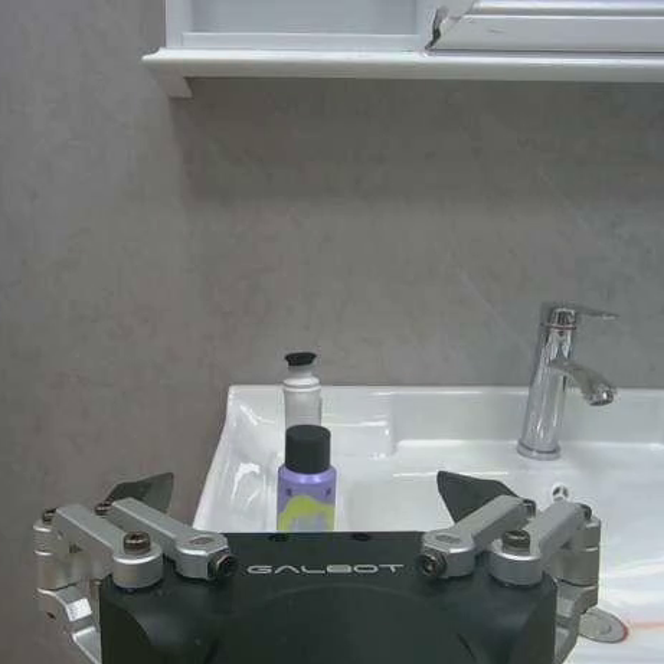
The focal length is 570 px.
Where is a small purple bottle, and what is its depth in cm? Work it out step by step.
Location: (306, 476)
Opposite edges: (278, 478), (336, 478)
Apparent size = 336 − 278 = 58 px
Real size ≈ 4.2 cm
Depth = focal length × real size / apparent size = 570 × 4.2 / 58 = 41.3 cm
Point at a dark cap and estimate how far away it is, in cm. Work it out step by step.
Location: (306, 440)
Opposite edges: (308, 425), (308, 473)
Apparent size = 473 − 425 = 48 px
Real size ≈ 3.5 cm
Depth = focal length × real size / apparent size = 570 × 3.5 / 48 = 41.6 cm
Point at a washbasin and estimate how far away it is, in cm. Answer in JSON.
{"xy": [651, 457], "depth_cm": 70.8}
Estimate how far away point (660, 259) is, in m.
0.724
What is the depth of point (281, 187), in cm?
71.0
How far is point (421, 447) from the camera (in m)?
0.723
